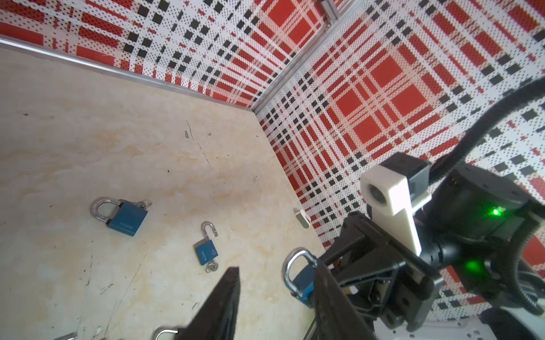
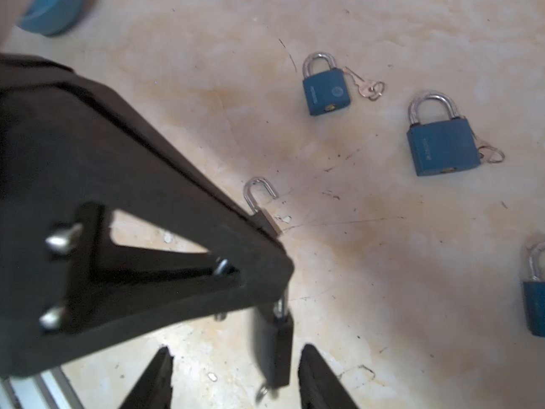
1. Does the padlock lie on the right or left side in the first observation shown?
left
